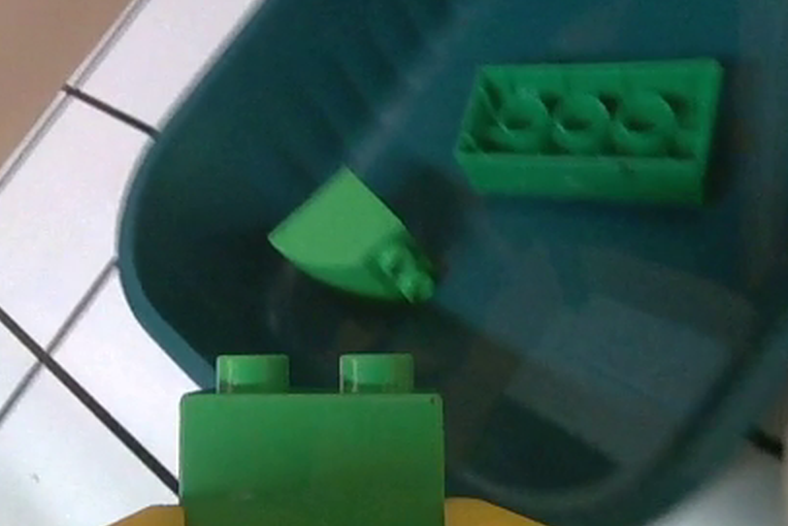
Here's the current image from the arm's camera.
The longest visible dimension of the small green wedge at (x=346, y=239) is 4.0 centimetres.
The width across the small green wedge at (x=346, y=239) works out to 2.8 centimetres.
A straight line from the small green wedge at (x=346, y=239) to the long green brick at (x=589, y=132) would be 7.1 centimetres long.
